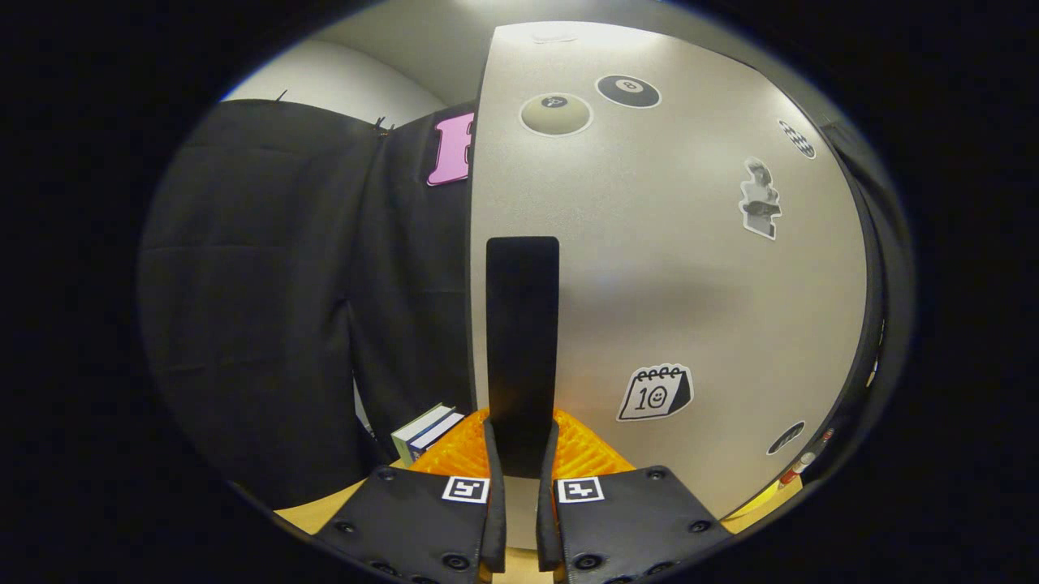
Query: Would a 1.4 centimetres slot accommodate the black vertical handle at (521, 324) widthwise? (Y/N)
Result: N
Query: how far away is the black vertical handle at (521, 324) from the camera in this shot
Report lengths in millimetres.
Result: That's 114 millimetres.
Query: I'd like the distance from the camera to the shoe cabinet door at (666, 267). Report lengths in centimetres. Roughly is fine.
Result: Maybe 14 centimetres.
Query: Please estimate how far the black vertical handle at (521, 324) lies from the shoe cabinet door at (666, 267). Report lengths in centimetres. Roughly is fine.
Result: The distance is about 9 centimetres.
